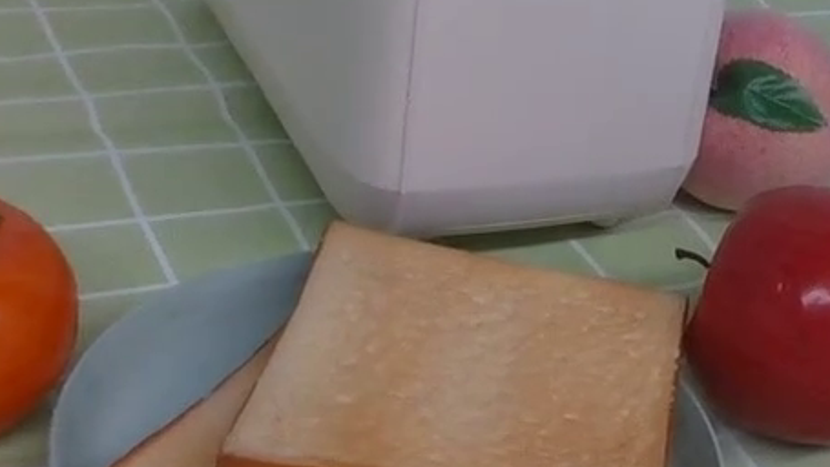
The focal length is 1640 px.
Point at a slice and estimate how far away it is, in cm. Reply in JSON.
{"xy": [455, 416], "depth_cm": 45.5}
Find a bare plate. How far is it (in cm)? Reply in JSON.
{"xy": [188, 334], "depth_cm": 49.7}
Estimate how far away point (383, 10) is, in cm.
50.1
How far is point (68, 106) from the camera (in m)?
0.613
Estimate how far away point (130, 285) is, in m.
0.532
